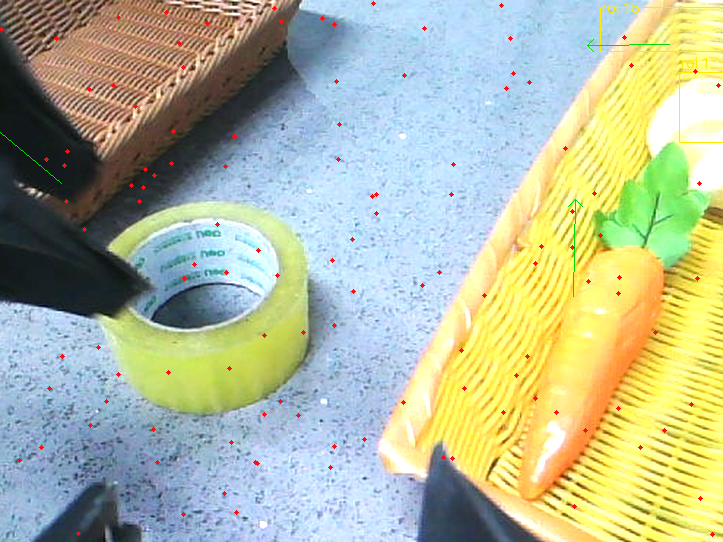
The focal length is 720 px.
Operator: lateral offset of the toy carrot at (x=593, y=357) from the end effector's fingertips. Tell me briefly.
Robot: Roughly 5.7 in right.
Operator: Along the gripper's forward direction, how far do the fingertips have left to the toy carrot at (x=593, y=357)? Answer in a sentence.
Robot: That'd be 8.0 in.
